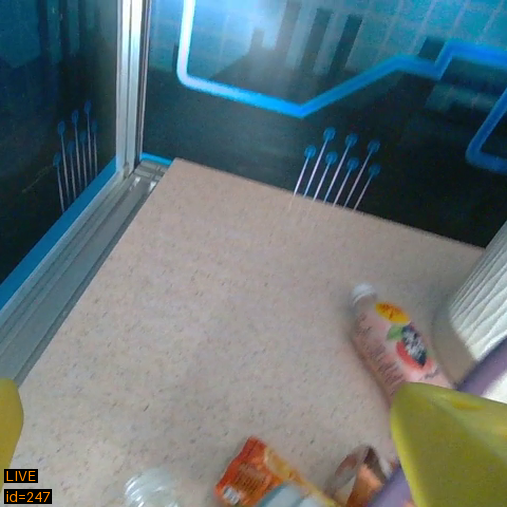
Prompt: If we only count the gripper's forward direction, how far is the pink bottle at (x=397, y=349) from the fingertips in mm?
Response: 297 mm from the fingertips.

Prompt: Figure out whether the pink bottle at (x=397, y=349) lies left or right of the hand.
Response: Should be right.

